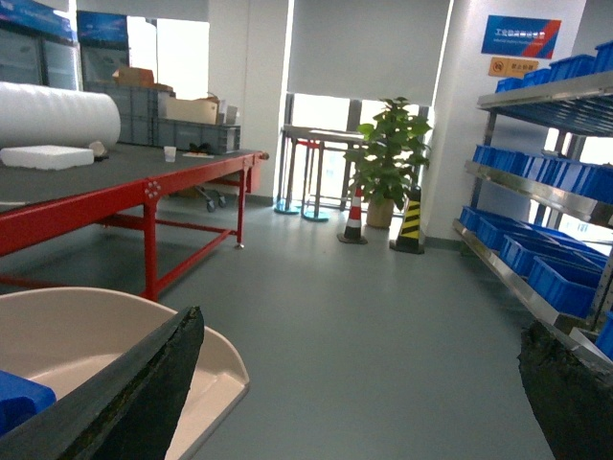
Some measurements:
If I'm looking through this camera, how far away is the spot at [36, 389] (inches)? Round it. Digits only.
Answer:
8
Which one is more distant from the lens: the spot at [544, 181] or the spot at [46, 316]?
Answer:
spot at [544, 181]
Let me know the depth of the tray at [87, 335]. In inches, please. Round it. Digits only. Not visible? Then just say NOT_FOUND.
Answer:
11
